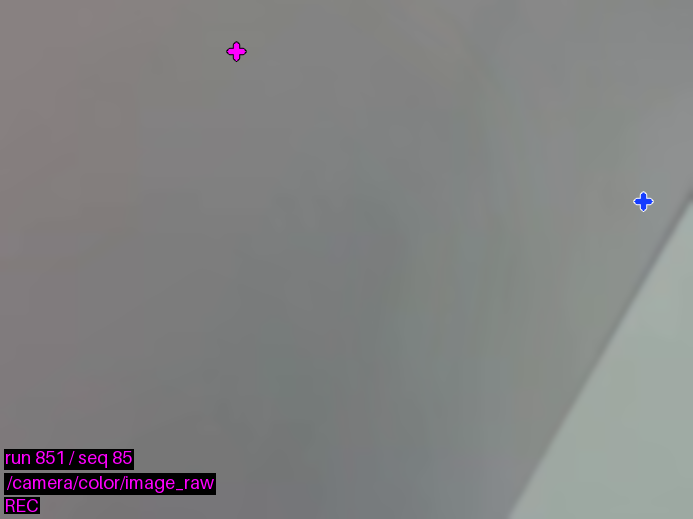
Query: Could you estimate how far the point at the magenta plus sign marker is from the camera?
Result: 0.401 meters
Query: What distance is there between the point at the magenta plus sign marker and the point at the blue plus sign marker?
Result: 0.311 meters
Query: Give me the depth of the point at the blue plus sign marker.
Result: 0.639 meters
